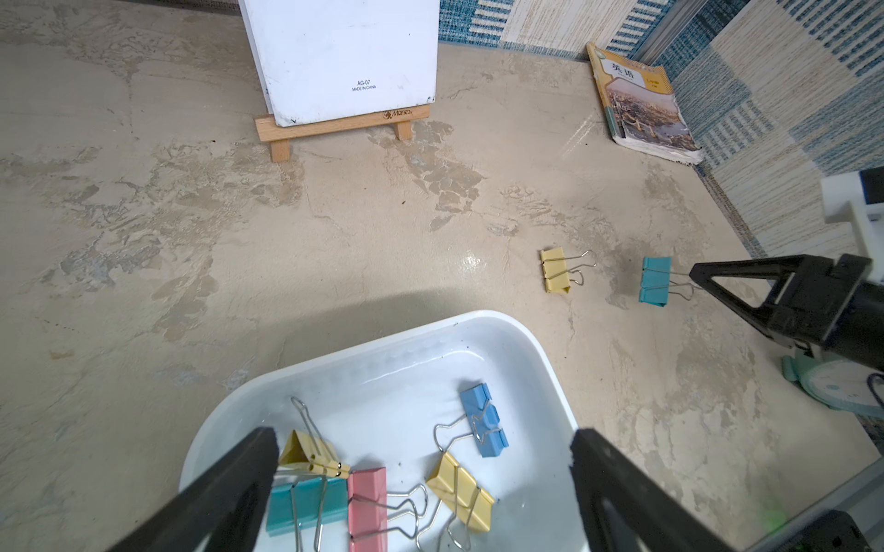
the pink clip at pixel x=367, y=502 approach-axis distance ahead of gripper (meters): 0.062
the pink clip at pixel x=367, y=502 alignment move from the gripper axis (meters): left: 0.042 / down: 0.148
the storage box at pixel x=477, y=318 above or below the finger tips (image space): above
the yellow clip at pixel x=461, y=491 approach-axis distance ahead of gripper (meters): 0.073
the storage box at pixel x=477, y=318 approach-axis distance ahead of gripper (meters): 0.138
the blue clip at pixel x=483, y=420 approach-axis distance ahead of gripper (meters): 0.112
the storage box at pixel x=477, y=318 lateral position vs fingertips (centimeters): right: 4.0
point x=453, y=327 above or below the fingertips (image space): above
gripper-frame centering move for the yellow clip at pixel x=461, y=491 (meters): right: 0.026 / down: 0.158
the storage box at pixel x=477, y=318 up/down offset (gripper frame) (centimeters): down: 5.5
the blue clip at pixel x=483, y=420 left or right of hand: right
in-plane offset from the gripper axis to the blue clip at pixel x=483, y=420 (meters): right: 0.047 / down: 0.133
